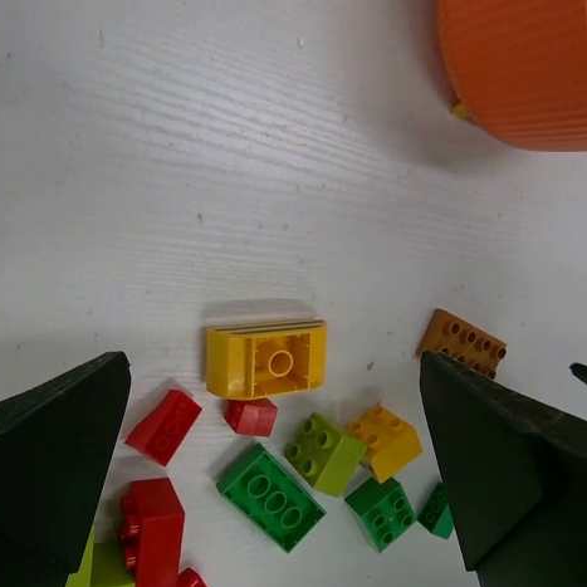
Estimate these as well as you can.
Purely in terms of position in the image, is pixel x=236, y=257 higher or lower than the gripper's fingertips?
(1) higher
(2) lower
(1)

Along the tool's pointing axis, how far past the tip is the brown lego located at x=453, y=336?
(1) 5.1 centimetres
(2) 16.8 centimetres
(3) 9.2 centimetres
(3)

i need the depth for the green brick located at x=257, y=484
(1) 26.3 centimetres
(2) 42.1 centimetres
(1)

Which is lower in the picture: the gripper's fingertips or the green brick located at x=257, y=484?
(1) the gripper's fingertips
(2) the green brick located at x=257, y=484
(2)

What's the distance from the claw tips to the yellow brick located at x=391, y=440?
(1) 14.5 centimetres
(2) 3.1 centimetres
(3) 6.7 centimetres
(1)

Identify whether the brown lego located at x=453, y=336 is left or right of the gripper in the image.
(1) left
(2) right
(2)

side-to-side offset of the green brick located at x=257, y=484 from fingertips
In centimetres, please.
left: 1.2 centimetres

